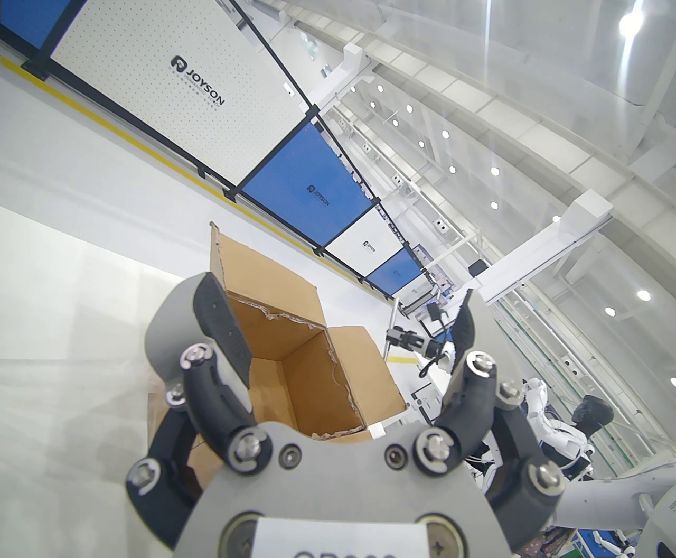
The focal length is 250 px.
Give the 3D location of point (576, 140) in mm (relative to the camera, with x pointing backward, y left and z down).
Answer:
(-5665, -5624, -3380)

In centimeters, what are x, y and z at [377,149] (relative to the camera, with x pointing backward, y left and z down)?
(-871.5, -114.2, -453.3)

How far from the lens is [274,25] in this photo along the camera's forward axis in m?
7.641

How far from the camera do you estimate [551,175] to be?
6344 mm

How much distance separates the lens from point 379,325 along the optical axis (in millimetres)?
3947

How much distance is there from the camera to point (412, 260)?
182.49 inches

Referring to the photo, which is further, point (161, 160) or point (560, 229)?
point (560, 229)

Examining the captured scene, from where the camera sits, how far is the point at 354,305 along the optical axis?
351.4cm

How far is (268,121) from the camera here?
2.035 metres

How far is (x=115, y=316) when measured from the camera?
0.384m

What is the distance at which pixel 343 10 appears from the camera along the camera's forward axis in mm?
8404

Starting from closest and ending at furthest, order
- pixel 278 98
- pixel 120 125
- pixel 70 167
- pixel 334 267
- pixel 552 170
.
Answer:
1. pixel 70 167
2. pixel 120 125
3. pixel 278 98
4. pixel 334 267
5. pixel 552 170

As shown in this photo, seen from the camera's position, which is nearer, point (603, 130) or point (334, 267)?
point (334, 267)

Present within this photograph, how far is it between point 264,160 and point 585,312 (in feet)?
31.033

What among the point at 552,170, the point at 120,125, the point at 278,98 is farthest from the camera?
the point at 552,170

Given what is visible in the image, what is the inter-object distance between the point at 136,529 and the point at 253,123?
2.396 meters

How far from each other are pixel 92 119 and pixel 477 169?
903.1 centimetres

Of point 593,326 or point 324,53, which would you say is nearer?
point 593,326

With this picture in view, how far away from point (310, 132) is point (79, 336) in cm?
238.7

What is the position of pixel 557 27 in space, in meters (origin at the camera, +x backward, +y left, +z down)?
(-4.598, -4.541, -5.369)

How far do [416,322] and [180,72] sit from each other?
6.551 meters

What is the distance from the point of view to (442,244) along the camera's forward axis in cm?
818.0

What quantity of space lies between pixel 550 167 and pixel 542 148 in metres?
0.529
